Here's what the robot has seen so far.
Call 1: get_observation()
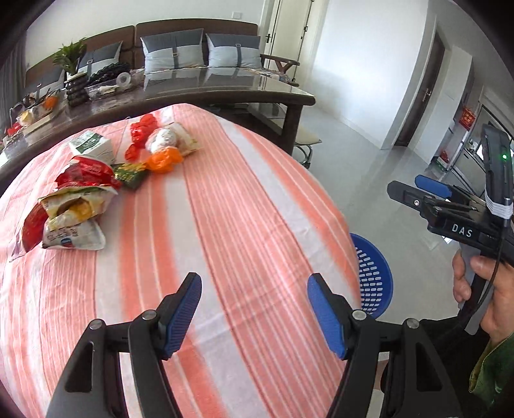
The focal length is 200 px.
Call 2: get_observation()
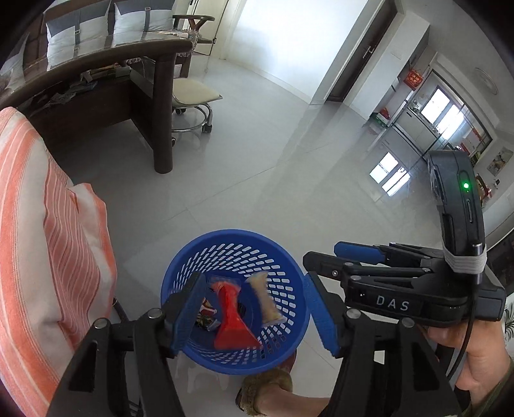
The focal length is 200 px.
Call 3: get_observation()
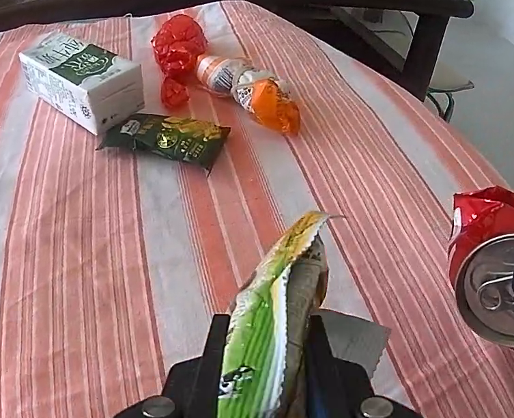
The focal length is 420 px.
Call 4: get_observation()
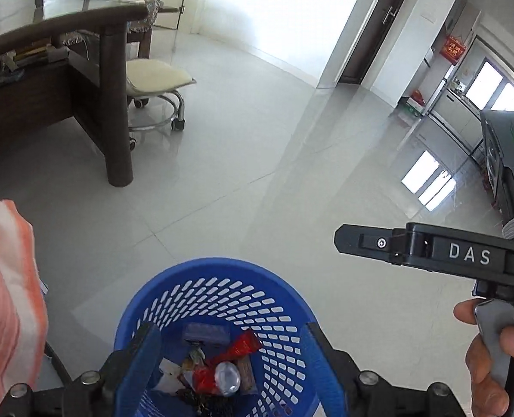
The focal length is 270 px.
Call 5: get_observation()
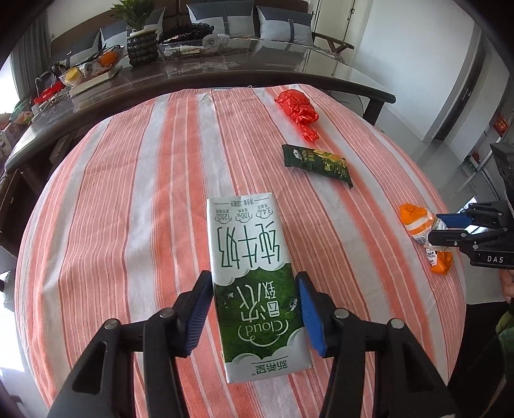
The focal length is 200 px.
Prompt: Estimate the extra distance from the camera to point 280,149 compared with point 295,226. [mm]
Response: about 57 millimeters

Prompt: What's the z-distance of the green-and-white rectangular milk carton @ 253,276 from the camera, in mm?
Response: about 106 millimeters

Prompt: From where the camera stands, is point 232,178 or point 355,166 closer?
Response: point 232,178

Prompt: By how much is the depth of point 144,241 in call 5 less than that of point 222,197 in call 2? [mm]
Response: 531 millimeters

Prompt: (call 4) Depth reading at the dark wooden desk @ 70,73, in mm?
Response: about 539 millimeters

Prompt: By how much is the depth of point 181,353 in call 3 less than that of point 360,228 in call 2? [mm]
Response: 678 millimeters

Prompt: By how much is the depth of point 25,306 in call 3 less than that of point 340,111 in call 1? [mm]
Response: 1787 millimeters

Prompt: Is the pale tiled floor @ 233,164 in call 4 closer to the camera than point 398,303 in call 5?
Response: no

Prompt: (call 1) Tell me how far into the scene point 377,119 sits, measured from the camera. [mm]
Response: about 1611 millimeters

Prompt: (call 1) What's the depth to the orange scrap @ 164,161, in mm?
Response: about 206 millimeters

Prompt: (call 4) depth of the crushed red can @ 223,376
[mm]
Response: about 364 millimeters

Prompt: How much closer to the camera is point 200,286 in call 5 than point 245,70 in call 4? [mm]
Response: 1517 millimeters

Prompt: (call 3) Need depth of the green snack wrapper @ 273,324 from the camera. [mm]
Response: about 93 millimeters

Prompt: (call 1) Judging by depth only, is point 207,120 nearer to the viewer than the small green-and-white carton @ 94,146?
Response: no

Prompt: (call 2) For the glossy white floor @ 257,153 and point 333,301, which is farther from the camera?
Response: the glossy white floor @ 257,153

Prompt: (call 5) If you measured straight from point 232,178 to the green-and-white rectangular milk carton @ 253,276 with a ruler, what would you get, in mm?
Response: about 117 millimeters

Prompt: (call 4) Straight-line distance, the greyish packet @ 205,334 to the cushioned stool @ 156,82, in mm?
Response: about 674 millimeters

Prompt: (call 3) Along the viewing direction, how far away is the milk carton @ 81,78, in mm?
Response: about 258 millimeters

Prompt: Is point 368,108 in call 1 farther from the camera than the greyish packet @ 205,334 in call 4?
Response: yes

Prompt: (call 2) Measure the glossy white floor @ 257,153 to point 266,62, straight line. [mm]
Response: about 1616 millimeters

